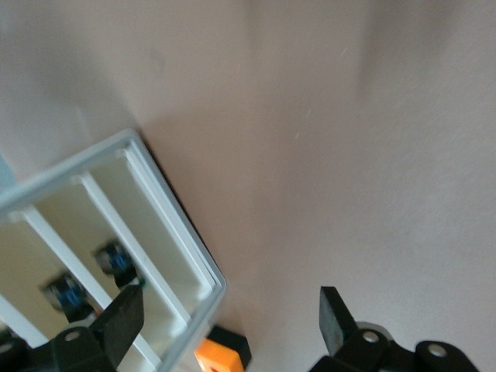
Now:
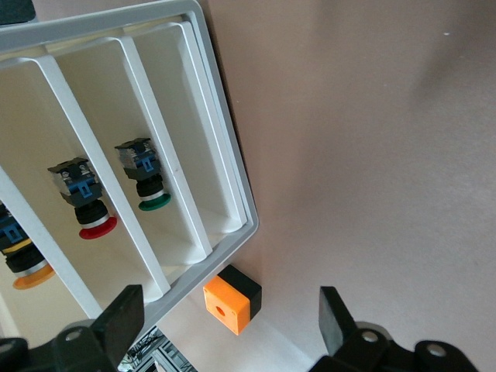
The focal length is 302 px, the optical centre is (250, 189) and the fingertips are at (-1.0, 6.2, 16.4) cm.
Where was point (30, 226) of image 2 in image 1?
[33, 340]
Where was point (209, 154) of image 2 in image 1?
[170, 238]
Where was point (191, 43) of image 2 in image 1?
[135, 161]
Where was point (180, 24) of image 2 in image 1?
[124, 151]
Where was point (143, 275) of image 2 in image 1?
[135, 356]
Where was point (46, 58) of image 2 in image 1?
[27, 207]
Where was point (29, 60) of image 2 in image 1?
[16, 212]
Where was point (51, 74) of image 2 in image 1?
[32, 216]
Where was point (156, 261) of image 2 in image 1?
[144, 340]
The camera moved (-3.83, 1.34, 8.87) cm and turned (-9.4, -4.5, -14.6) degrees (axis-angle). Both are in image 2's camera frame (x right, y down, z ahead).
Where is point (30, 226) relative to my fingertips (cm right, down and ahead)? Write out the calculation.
Same point in image 1: (33, 340)
Lens distortion: small
Without the rotation = (33, 340) rotated by (9.4, 4.5, 14.6) degrees = (55, 227)
Parallax in x = 55 - 30 = 25 px
Pixels from centre = 55 - 250 = -195 px
Depth = (focal length * move right - pixels from centre * move ahead) / parallax = (302 * (-3.83) - (-195) * 8.87) / 25 = (-1156.66 - (-1729.65)) / 25 = 572.99 / 25 = 22.9 cm
Right of the camera ~ -16.9 cm
Down from the camera ~ 2.9 cm
Offset = (right, down, depth) - fingertips = (-16.9, 2.9, 22.9) - (-1.0, 6.2, 16.4) = (-15.9, -3.3, 6.5) cm
Between the fingers? no
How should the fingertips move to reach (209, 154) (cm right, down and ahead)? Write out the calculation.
Same point in image 1: (170, 238)
Lens distortion: small
Without the rotation = (170, 238) rotated by (9.4, 4.5, 14.6) degrees = (192, 170)
Parallax in x = 192 - 209 = -17 px
Pixels from centre = 192 - 250 = -58 px
Depth = (focal length * move right - pixels from centre * move ahead) / parallax = (302 * (-3.83) - (-58) * 8.87) / (-17) = (-1156.66 - (-514.46)) / (-17) = -642.2 / (-17) = 37.8 cm
Right of the camera = (x - centre x) * depth / focal length = (209 - 250) * 37.8 / 302 = -5.1 cm
Down from the camera = (y - centre y) * depth / focal length = (154 - 189) * 37.8 / 302 = -4.4 cm
Offset = (right, down, depth) - fingertips = (-5.1, -4.4, 37.8) - (-1.0, 6.2, 16.4) = (-4.1, -10.6, 21.4) cm
Between the fingers? no
